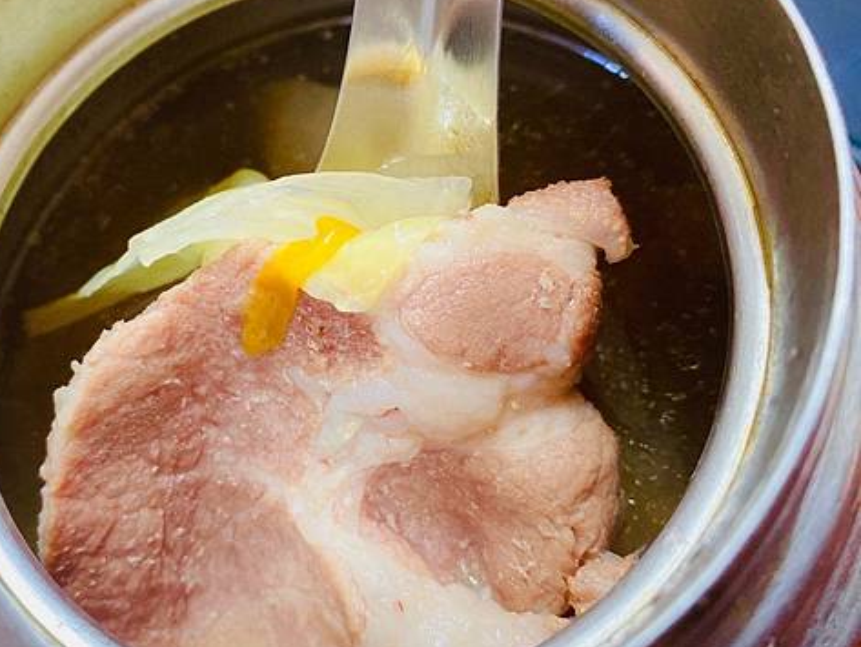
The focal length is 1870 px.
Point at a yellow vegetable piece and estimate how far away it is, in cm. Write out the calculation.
Pixel: (370, 263)
Endpoints: (321, 299), (446, 215)
Apparent span = sqrt((446 - 321)^2 + (299 - 215)^2) = 151 px
True span: about 1.6 cm
Distance = focal length * true span / apparent span = 1870 * 1.6 / 151 = 19.8 cm
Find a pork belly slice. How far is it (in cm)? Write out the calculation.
Pixel: (346, 454)
Endpoints: (40, 553), (576, 378)
Apparent span = sqrt((576 - 40)^2 + (553 - 378)^2) = 564 px
True span: about 5.9 cm
Distance = focal length * true span / apparent span = 1870 * 5.9 / 564 = 19.6 cm
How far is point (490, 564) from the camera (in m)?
0.191
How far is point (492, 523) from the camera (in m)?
0.193
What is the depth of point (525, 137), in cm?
22.1
